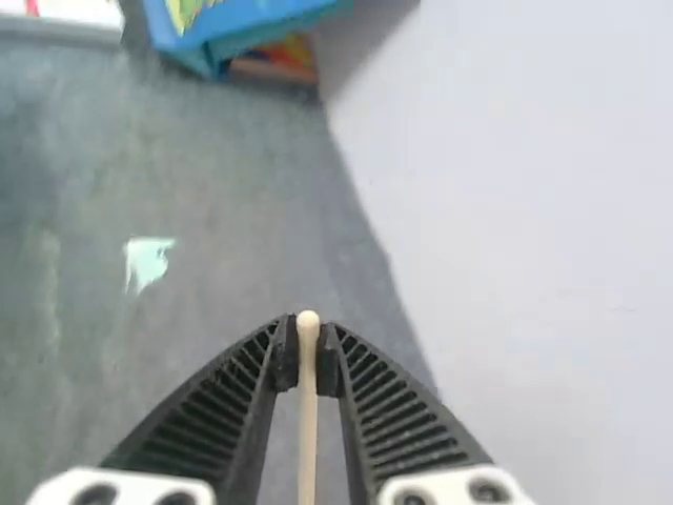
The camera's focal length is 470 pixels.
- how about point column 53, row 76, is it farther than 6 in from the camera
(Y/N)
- Y
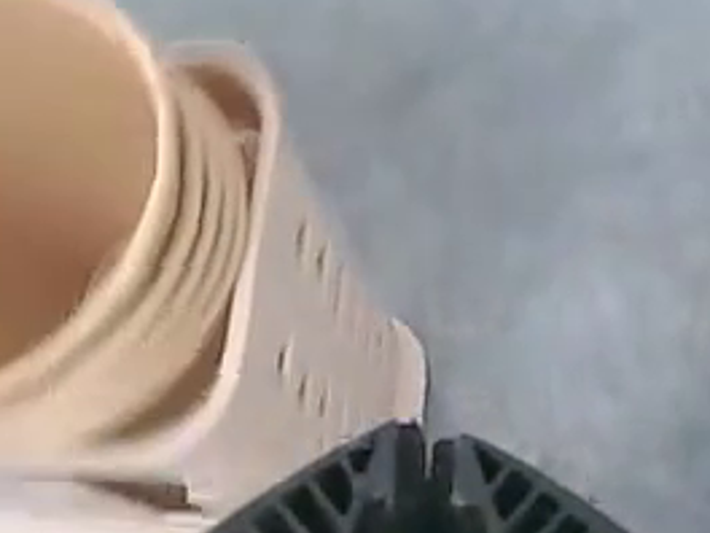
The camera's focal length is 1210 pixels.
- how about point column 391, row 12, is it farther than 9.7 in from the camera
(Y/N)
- Y
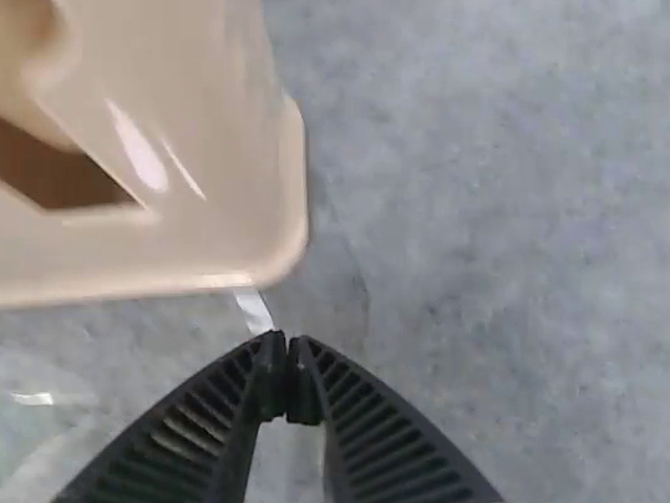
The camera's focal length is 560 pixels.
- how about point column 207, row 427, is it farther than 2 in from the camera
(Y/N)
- Y
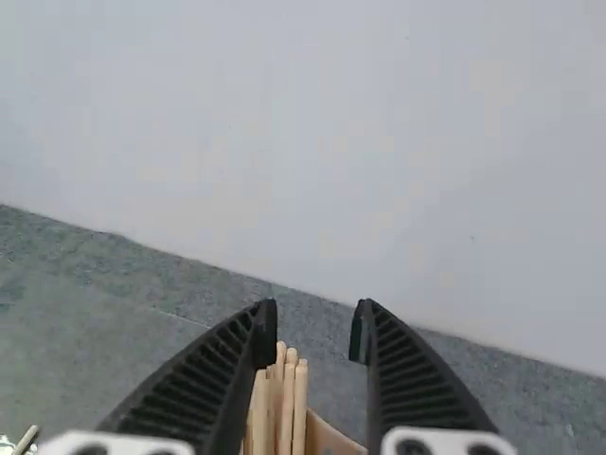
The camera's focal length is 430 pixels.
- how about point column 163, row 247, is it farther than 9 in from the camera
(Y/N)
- Y
